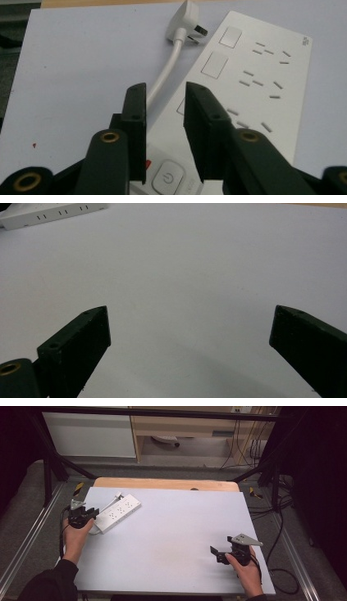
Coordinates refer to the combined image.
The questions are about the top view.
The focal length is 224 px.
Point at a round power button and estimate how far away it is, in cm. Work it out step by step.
Pixel: (168, 180)
Endpoints: (159, 194), (176, 164)
Size in the image = sqrt((176 - 159)^2 + (194 - 164)^2) = 34 px
Real size ≈ 1.8 cm
Distance from the camera = focal length * real size / size in the image = 224 * 1.8 / 34 = 11.9 cm
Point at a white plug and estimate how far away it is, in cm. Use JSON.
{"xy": [186, 23], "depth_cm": 21.3}
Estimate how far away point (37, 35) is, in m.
0.235
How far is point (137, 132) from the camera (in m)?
0.075
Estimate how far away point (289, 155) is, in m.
0.137
